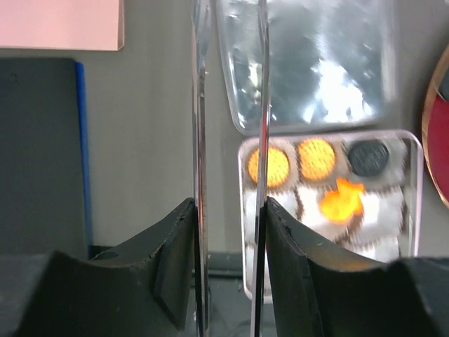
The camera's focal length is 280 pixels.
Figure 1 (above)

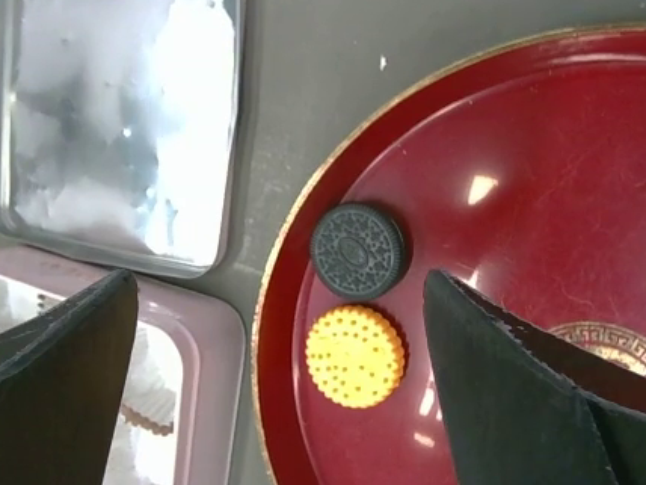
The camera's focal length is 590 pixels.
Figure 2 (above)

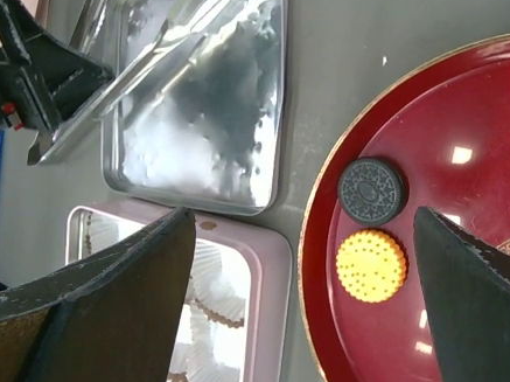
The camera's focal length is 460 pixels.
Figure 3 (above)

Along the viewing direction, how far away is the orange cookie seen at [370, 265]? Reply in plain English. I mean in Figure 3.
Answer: Estimated at 0.30 metres.
